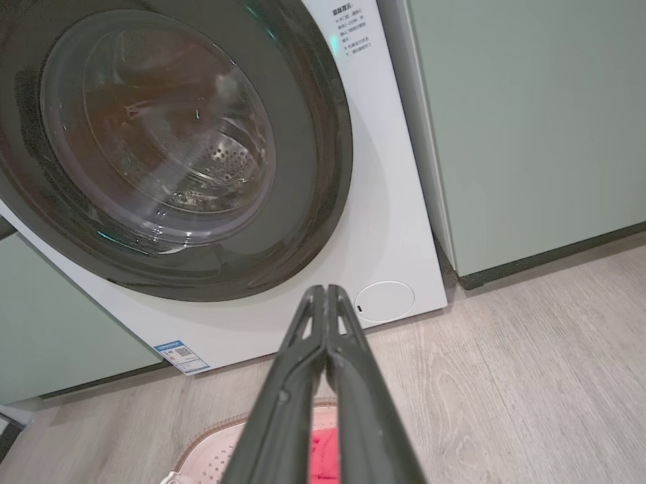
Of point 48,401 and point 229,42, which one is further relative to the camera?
point 48,401

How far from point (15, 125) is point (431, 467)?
2.380ft

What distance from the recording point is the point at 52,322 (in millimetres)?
650

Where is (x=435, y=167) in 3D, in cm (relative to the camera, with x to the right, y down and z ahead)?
(16.2, -10.8, 47.7)

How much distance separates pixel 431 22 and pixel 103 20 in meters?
0.366

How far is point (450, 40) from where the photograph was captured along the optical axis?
1.260ft

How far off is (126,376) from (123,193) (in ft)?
1.843

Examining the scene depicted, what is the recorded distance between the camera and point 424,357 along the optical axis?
0.600m

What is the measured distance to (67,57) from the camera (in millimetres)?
370

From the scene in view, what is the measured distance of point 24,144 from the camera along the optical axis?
1.353 ft

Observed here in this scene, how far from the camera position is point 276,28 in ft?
1.097

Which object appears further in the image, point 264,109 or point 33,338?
point 33,338

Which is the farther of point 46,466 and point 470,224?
point 46,466

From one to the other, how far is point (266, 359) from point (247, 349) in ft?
0.209

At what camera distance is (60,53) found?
0.365m

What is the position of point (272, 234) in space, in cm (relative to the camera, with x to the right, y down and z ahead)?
(-7.7, -1.1, 49.2)

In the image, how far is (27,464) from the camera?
0.776 m

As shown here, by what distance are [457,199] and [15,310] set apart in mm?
849

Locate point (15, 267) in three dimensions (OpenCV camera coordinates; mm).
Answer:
(-544, 46, 560)

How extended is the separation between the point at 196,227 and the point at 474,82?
45.0 cm

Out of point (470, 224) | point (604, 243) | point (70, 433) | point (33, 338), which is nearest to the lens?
point (470, 224)

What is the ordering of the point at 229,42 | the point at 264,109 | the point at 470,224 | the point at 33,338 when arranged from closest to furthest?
1. the point at 229,42
2. the point at 264,109
3. the point at 470,224
4. the point at 33,338

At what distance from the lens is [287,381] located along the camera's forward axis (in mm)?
69
